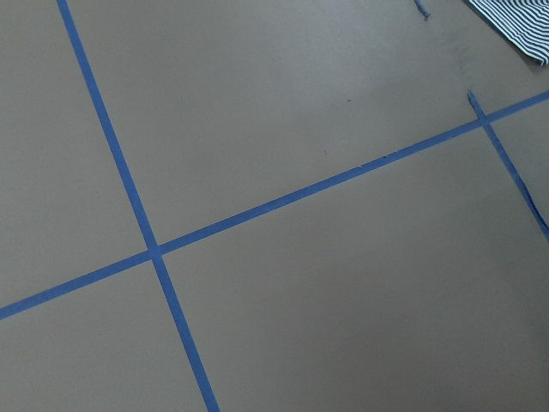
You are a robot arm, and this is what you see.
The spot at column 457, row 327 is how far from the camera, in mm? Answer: approximately 409 mm
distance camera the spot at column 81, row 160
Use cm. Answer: approximately 40.6 cm
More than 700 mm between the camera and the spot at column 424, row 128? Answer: no
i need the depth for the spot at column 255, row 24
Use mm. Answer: approximately 465 mm
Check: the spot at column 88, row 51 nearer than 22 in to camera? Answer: yes
